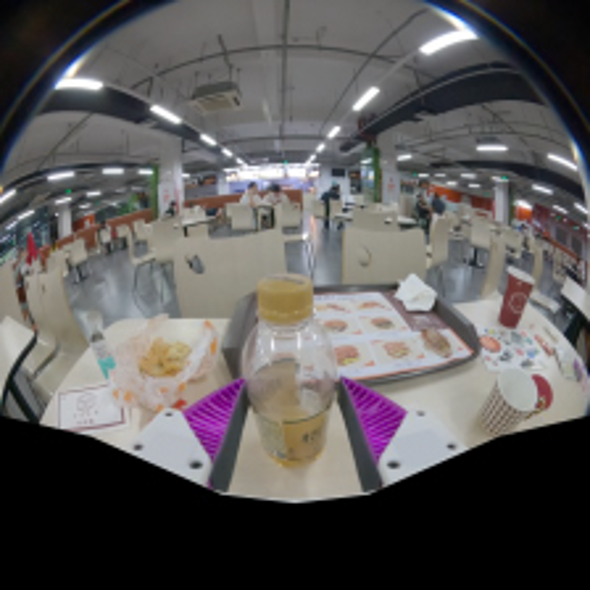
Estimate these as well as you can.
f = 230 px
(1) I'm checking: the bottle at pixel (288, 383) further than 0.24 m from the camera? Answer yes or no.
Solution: No.
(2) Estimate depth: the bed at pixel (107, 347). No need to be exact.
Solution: No bed in this image.
